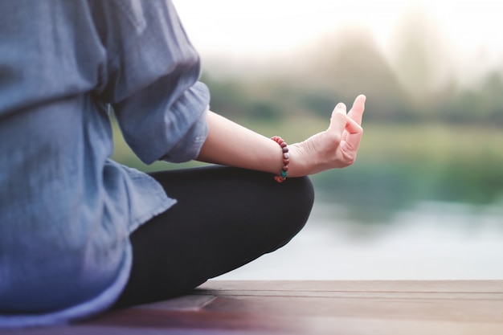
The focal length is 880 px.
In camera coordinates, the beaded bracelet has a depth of 125 centimeters.
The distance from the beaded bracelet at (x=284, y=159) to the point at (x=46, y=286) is 38 centimeters.
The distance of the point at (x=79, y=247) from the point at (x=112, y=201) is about 8 centimeters.
